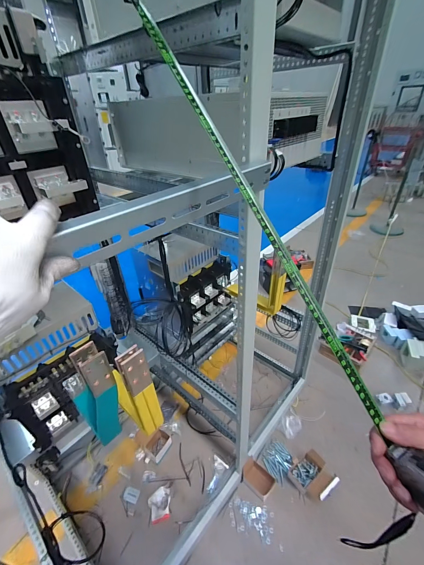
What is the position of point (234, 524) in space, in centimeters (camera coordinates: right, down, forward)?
(10.7, 113.3, 122.3)

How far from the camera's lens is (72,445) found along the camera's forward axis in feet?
4.747

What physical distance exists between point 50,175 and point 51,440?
0.869 m

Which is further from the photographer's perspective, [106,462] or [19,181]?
[106,462]

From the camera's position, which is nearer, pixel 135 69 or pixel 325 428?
pixel 135 69

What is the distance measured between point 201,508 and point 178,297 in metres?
1.041

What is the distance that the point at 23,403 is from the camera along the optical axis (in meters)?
0.805

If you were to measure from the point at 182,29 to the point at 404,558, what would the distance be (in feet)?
6.223

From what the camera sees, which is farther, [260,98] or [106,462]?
[106,462]

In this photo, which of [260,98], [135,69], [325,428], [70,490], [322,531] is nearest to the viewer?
[260,98]

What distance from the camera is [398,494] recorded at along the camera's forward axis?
0.862ft

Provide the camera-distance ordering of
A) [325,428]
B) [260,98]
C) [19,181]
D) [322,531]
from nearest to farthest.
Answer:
1. [260,98]
2. [19,181]
3. [322,531]
4. [325,428]

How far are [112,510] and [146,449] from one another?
0.927 ft

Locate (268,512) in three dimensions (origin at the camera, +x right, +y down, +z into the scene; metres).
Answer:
(0.271, 1.103, 1.255)

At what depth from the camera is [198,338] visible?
1678 millimetres

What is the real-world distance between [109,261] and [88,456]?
1.131m

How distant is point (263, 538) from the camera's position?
119.0 cm

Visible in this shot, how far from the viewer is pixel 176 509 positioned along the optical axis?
1.271 meters

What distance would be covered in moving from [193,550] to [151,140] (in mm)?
1653

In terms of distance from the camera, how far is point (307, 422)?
1.546 m

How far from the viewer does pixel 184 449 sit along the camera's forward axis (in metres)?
1.486

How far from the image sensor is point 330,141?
1.033m

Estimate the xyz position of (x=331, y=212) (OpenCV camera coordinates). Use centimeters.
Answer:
(53.6, -31.5, 116.9)
